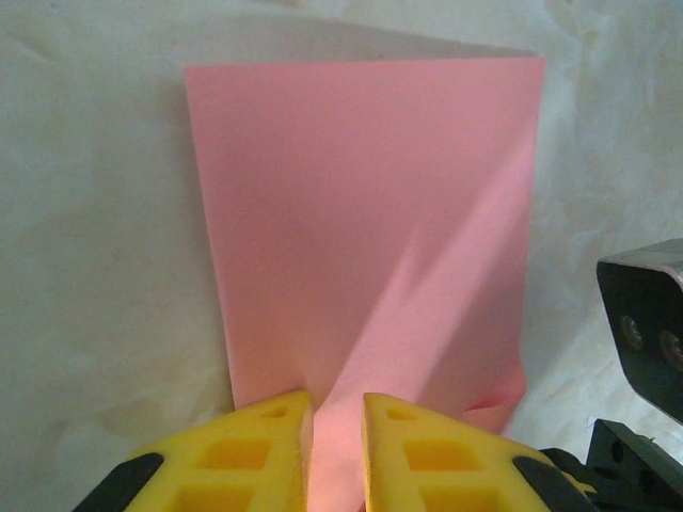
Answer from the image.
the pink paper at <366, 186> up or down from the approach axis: up
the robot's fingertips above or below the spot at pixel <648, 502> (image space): above
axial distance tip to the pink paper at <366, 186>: 1.6 cm
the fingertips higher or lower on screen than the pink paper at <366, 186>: lower
